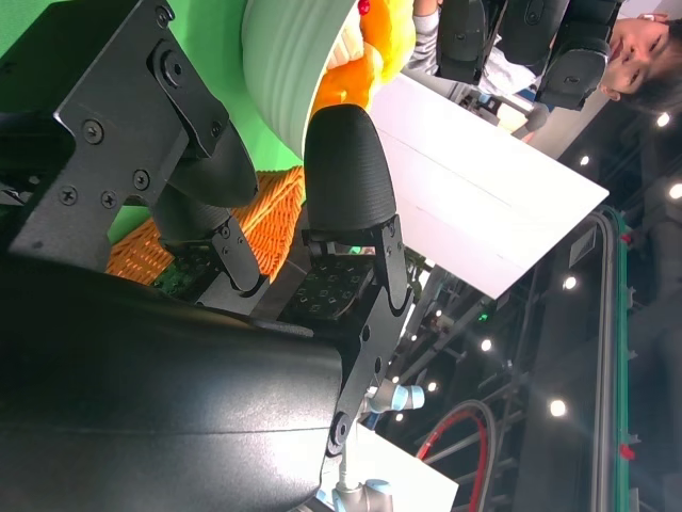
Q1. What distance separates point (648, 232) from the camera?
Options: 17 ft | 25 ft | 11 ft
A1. 11 ft

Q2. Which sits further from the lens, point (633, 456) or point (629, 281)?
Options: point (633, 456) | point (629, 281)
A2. point (629, 281)

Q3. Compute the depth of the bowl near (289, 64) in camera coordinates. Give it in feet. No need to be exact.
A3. 1 ft

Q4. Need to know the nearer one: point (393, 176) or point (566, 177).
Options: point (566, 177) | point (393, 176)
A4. point (566, 177)

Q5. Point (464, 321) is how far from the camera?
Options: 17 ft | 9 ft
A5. 17 ft

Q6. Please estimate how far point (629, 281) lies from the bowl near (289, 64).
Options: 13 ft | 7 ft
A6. 13 ft

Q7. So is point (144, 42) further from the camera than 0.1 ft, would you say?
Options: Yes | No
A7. Yes

